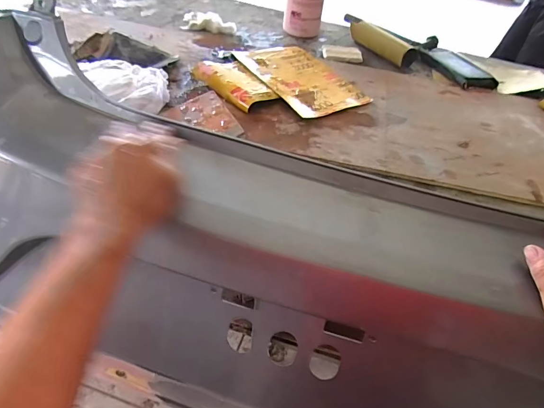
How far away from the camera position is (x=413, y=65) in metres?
0.702

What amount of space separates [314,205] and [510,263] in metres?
0.218

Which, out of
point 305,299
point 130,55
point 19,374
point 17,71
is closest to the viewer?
point 19,374

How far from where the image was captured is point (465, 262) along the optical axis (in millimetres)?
379

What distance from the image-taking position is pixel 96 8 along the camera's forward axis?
0.775 meters

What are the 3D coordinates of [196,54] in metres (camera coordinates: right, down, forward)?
(-0.129, -0.259, 0.645)

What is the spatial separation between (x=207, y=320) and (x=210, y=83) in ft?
1.293

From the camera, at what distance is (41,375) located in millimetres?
266

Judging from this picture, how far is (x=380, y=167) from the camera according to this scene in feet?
1.526

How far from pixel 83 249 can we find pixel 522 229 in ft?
1.447

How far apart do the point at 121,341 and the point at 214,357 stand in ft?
0.502

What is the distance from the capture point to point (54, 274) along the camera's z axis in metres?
0.296

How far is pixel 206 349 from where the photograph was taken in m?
0.636

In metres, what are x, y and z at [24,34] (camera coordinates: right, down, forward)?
(-0.326, -0.226, 0.510)

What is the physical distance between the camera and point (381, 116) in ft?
1.803

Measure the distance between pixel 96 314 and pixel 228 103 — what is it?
0.340m

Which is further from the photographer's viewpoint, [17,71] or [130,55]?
[130,55]

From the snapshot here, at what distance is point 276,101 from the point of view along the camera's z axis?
546 mm

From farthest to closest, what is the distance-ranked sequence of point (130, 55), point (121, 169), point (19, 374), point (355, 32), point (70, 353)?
1. point (355, 32)
2. point (130, 55)
3. point (121, 169)
4. point (70, 353)
5. point (19, 374)

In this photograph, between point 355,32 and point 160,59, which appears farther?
point 355,32

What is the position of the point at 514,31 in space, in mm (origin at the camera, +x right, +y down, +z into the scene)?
(1202, -857, 1734)

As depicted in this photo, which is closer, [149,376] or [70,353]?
[70,353]

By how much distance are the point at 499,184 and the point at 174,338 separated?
546 millimetres
